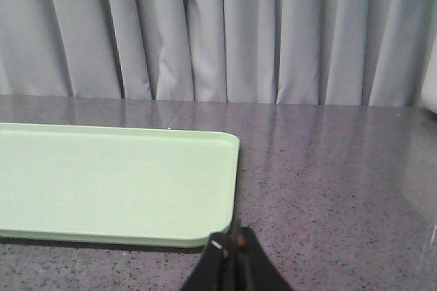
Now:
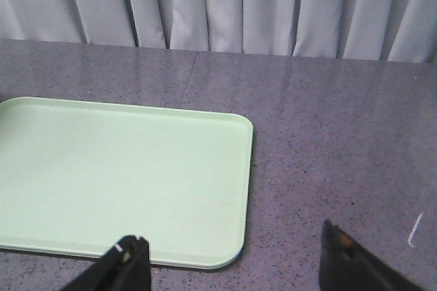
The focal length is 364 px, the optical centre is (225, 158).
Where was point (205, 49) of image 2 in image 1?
[191, 98]
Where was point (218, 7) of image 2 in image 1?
[203, 58]
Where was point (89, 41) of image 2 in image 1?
[75, 94]
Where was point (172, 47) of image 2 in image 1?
[158, 98]
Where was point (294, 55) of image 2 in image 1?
[278, 102]
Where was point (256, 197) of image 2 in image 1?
[245, 193]
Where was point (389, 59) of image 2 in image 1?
[370, 104]
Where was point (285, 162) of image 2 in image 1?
[275, 168]
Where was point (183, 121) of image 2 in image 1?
[166, 141]
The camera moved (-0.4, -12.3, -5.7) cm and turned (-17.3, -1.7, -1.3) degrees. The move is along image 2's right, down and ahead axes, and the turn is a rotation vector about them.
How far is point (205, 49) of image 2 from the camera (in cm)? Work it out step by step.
Match in image 1: (191, 98)
Lens distortion: small
Without the rotation = (191, 98) rotated by (17.3, 1.7, 1.3) degrees = (202, -25)
Disparity in y = -25 − 49 = -74 px
Pixels from centre = -25 − 158 = -183 px
Depth = (focal length × move down − pixels from centre × move ahead) ÷ disparity = (364 × (-12.3) − (-183) × (-5.7)) ÷ (-74) = (-4477.2 − 1043.1) ÷ (-74) = -5520.3 ÷ (-74) = 74.6 cm
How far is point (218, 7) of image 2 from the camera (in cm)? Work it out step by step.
Match in image 1: (203, 58)
Lens distortion: small
Without the rotation = (203, 58) rotated by (17.3, 1.7, 1.3) degrees = (215, -76)
Disparity in y = -76 − 7 = -83 px
Pixels from centre = -76 − 158 = -234 px
Depth = (focal length × move down − pixels from centre × move ahead) ÷ disparity = (364 × (-12.3) − (-234) × (-5.7)) ÷ (-83) = (-4477.2 − 1333.8) ÷ (-83) = -5811 ÷ (-83) = 70.0 cm
